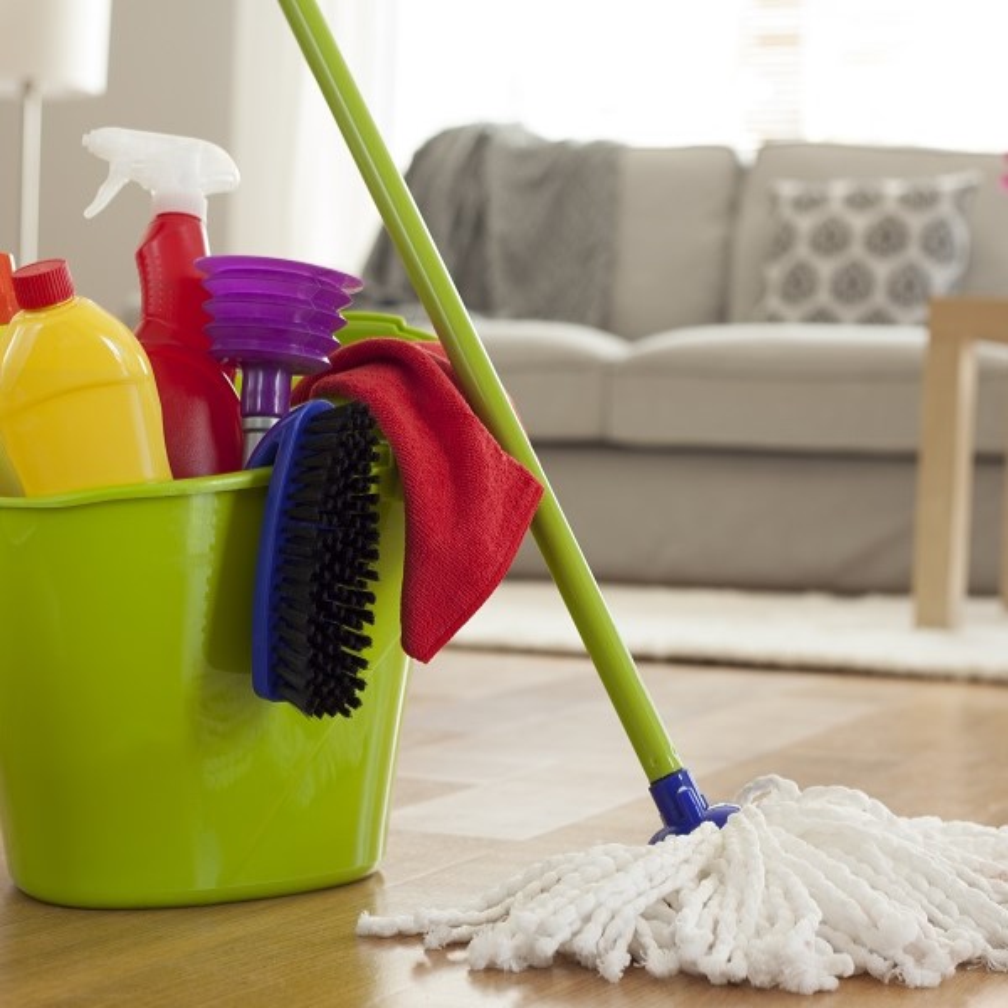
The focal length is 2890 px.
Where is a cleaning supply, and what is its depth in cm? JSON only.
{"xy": [178, 288], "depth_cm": 203.4}
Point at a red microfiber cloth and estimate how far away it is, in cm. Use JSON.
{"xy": [437, 483], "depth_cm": 194.1}
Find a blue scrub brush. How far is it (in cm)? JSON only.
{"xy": [318, 558], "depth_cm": 187.3}
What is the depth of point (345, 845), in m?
2.025
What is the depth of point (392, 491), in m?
1.963
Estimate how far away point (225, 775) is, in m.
1.939
